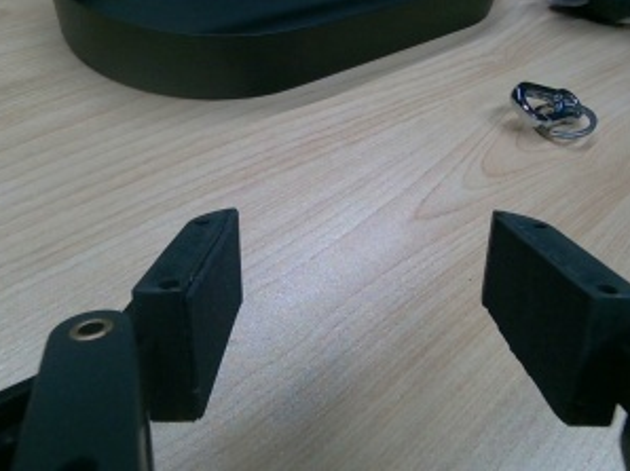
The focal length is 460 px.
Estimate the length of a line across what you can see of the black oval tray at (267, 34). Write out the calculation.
Actual size ≈ 20.8 cm
Edges: (64, 31), (447, 31)
Apparent size = 447 - 64 = 383 px
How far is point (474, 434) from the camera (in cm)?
12.5
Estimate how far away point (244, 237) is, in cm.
15.9
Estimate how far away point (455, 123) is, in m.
0.221
